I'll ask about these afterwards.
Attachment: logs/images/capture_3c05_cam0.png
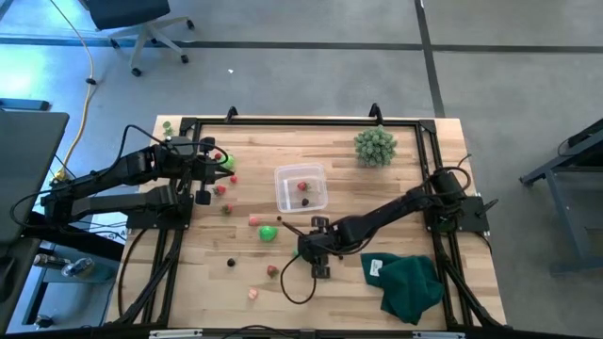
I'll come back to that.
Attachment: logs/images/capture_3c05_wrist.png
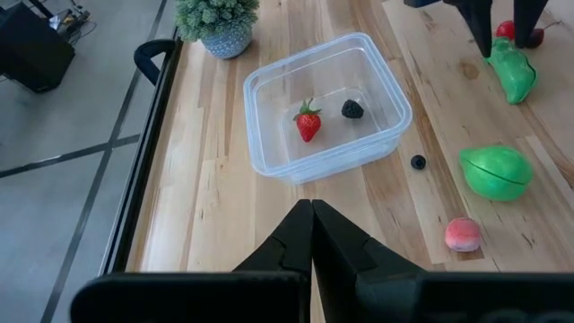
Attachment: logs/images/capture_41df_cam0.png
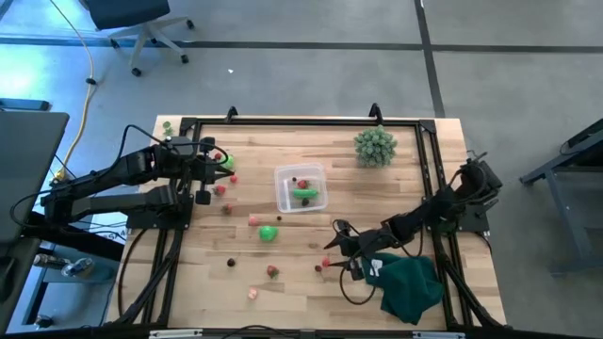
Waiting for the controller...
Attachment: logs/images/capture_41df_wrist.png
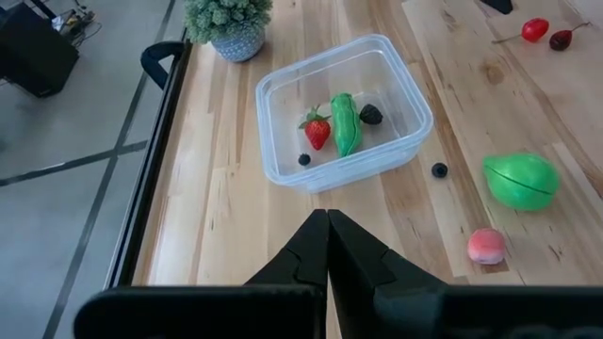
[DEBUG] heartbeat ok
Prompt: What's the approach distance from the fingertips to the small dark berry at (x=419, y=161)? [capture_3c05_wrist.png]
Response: Looks like 19.4 centimetres.

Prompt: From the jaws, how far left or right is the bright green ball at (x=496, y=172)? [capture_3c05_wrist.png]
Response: Approximately 16.3 centimetres to the right.

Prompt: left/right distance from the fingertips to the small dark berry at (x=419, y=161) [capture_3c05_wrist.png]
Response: Close to 12.7 centimetres to the right.

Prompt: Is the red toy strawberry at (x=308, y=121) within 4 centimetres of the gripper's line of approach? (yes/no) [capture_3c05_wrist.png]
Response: yes

